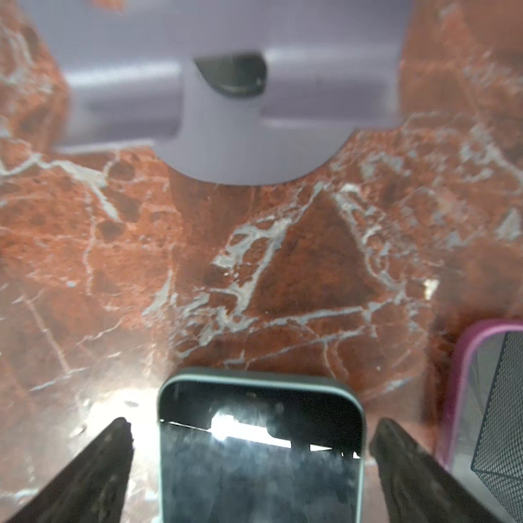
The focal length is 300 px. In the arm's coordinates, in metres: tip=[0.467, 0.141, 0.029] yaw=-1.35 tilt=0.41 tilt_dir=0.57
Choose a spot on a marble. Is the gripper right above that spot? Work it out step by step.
Marble: pixel (104, 273)
Where the gripper would land: (248, 419)
Gap right in the picture ≈ -0.055 m
Gap up in the picture ≈ 0.045 m
Picture right, in the arm's axes = (cos(yaw), sin(yaw)) = (cos(-1.35), sin(-1.35)) = (0.219, -0.976)
Picture up, in the arm's axes = (-sin(yaw), cos(yaw)) = (0.976, 0.219)
Move = gap right * picture right + gap up * picture up = -0.055 * (0.219, -0.976) + 0.045 * (0.976, 0.219) = (0.032, 0.064) m
New position = tip + move = (0.467, 0.141) + (0.032, 0.064) = (0.499, 0.205) m
Distance to move = sqrt(0.032^2 + 0.064^2) = 0.072 m
Lined up (within 0.02 m)? 0.072 >= 0.02, so no
